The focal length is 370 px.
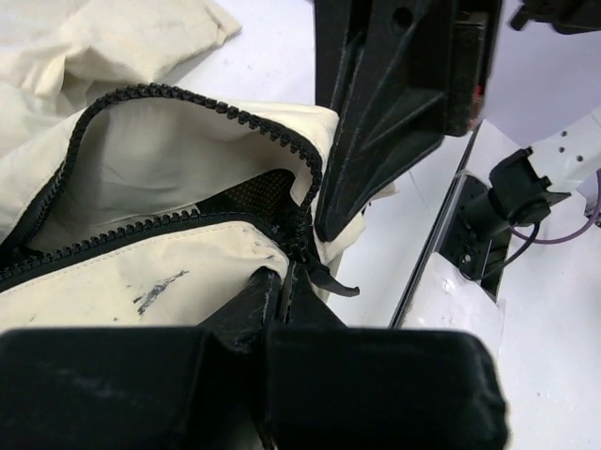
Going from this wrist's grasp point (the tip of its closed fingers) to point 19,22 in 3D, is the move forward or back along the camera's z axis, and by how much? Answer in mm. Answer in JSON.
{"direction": "forward", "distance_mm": 202}

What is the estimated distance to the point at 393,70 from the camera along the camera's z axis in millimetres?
129

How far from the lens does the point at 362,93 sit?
13.1cm

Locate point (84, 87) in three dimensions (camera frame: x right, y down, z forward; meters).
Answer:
(-0.233, -0.152, 0.394)

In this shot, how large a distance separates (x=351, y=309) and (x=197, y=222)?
33.9 cm

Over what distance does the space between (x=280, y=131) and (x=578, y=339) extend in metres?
0.664

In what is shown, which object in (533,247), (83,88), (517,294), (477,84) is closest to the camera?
(477,84)

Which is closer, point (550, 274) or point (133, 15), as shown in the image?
point (133, 15)

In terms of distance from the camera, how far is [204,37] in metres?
0.540

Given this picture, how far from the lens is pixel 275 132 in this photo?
0.119m

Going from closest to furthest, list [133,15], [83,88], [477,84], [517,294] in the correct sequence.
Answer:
1. [477,84]
2. [83,88]
3. [133,15]
4. [517,294]

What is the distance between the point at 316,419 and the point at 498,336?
56.7cm

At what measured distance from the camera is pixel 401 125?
14.9cm

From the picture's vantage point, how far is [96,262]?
0.412 feet

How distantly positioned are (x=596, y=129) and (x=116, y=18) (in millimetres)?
567

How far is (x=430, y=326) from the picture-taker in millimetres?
462

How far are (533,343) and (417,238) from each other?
0.751 ft

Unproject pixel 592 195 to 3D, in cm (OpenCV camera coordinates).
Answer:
(60.1, -6.8, 75.1)

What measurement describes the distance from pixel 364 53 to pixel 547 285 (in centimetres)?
62.9

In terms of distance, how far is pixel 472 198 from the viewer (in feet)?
1.986

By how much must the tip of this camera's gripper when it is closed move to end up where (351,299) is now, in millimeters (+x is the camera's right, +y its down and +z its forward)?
(68, 69, 295)

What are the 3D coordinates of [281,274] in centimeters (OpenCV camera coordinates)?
(-0.6, 1.5, 12.3)

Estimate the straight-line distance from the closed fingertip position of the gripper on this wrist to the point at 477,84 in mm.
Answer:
112

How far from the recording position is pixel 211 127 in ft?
0.472

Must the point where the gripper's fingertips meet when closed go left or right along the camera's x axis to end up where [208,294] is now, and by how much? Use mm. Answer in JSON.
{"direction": "left", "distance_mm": 24}
